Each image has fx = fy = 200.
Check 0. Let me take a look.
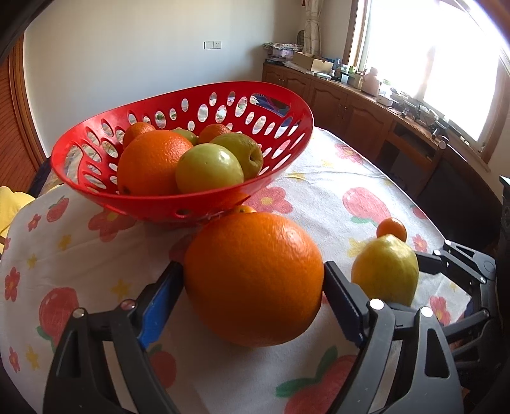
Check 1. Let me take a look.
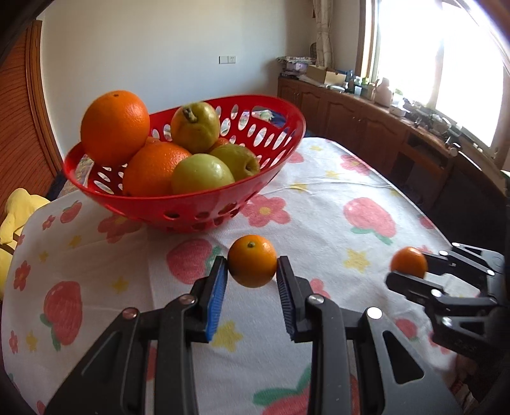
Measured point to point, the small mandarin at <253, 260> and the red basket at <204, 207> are 0.044 meters apart.
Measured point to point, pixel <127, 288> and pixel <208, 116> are 0.186 meters apart.
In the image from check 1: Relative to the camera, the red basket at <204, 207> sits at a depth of 0.119 meters.
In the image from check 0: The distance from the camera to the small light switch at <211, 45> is 1.339 meters.
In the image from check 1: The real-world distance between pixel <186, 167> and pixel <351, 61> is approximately 2.052 meters.
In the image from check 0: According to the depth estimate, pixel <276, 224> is 0.099 meters from the camera.
